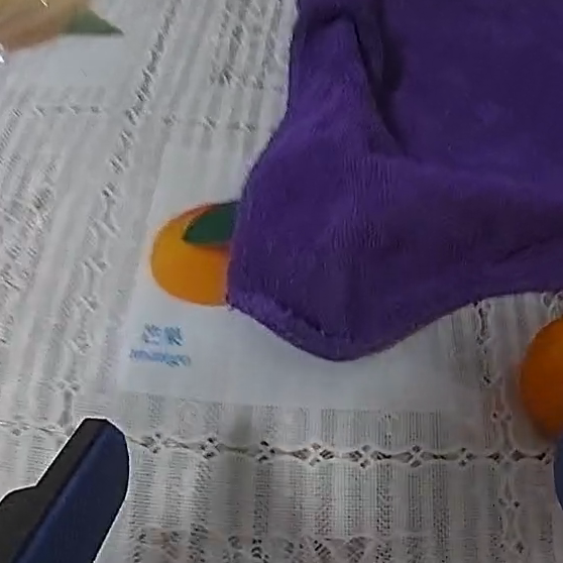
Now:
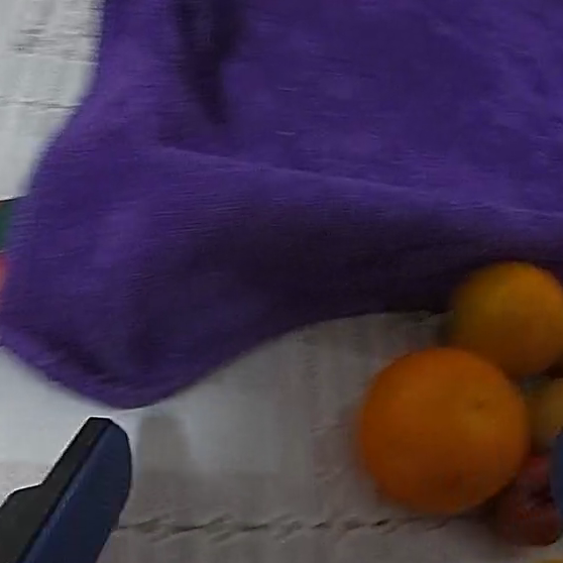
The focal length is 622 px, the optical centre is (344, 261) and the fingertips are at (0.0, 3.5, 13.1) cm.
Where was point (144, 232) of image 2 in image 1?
[353, 223]
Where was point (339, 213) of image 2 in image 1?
[505, 205]
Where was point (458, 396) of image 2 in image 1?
out of view
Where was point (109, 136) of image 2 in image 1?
[317, 149]
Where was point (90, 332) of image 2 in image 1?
[311, 300]
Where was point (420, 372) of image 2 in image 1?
out of view
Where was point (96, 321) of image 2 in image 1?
[316, 292]
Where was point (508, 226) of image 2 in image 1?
out of view
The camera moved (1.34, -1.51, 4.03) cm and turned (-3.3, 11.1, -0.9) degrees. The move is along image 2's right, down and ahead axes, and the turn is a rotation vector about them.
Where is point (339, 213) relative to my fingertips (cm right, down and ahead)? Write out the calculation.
Match in image 1: (505, 205)
Lens distortion: too large to triangulate
Estimated depth: about 14.2 cm
Right of the camera = (x - centre x) * depth / focal length = (339 - 344) * 14.2 / 622 = -0.1 cm
Down from the camera = (y - centre y) * depth / focal length = (213 - 261) * 14.2 / 622 = -1.1 cm
Offset = (right, down, depth) - fingertips = (-0.1, -1.1, 14.2) - (0.0, 3.5, 13.1) = (-0.1, -4.6, 1.1) cm
Is that point where the fingertips would close? no
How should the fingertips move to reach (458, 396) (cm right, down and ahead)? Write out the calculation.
Match in image 1: out of view, so can't triangulate
Estimated depth: about 13.3 cm
Right of the camera = (x - centre x) * depth / focal length = (458 - 344) * 13.3 / 622 = 2.4 cm
Down from the camera = (y - centre y) * depth / focal length = (396 - 261) * 13.3 / 622 = 2.9 cm
Offset = (right, down, depth) - fingertips = (2.4, 2.9, 13.3) - (0.0, 3.5, 13.1) = (2.4, -0.6, 0.2) cm
Is that point where the fingertips would close? maybe
